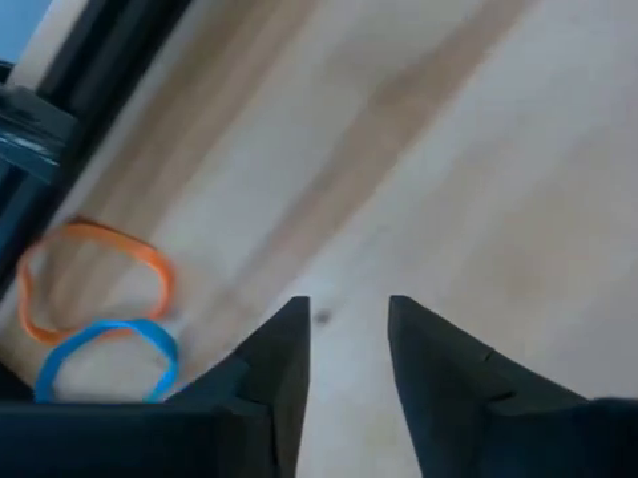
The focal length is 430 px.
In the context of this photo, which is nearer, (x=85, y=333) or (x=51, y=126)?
(x=51, y=126)

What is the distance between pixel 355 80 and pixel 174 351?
12.8cm

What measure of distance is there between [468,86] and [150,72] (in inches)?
4.51

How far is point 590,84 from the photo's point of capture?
0.465ft

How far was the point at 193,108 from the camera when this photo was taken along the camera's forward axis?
0.524 ft

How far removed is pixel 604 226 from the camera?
14.9 cm

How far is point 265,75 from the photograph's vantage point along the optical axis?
0.154m

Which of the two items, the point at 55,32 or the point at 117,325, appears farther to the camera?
the point at 117,325

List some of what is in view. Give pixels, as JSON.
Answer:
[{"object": "blue band", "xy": [106, 359]}, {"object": "orange band", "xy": [93, 280]}]

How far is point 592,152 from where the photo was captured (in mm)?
145

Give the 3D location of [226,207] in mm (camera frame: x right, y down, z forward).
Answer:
(-35, -12, 165)

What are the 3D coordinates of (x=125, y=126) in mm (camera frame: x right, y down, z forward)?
(-74, -43, 164)

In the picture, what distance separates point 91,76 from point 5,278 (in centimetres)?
9.4

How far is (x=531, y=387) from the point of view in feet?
0.203

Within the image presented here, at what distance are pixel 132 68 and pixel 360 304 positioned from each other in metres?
0.121

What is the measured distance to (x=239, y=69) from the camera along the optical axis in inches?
6.11

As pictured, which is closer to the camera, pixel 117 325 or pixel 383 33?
pixel 383 33

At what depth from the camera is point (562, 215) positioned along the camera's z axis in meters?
0.150
